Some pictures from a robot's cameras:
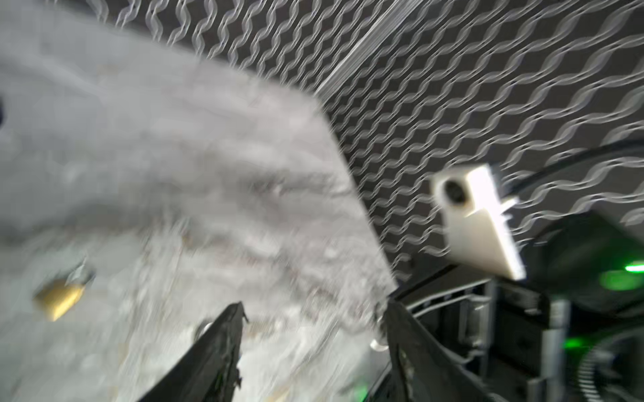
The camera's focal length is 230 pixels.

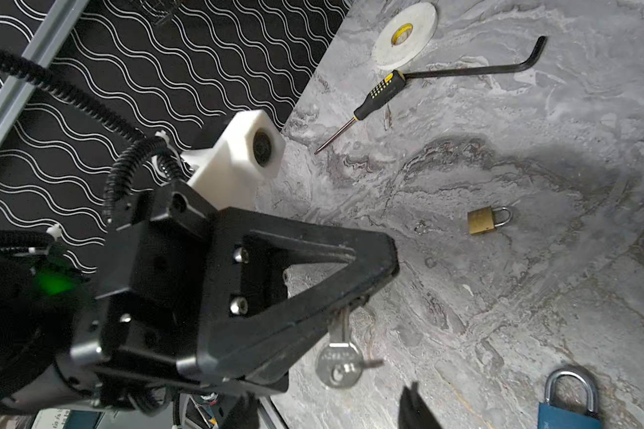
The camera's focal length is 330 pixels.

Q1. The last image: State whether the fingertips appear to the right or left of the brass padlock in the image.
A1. Left

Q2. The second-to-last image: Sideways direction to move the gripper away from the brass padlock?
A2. Right

